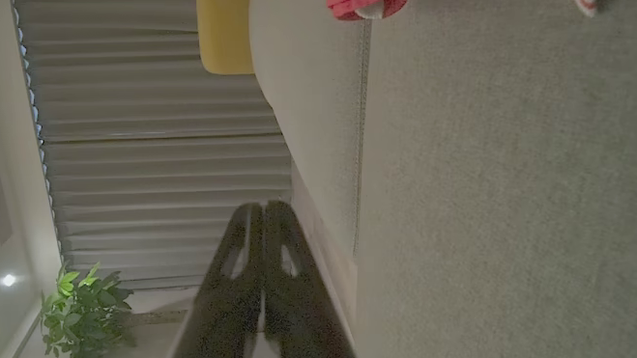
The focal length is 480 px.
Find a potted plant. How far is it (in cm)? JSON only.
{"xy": [84, 316], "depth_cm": 335.4}
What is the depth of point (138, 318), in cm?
376.1
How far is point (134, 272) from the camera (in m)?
4.24
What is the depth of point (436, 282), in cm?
25.6
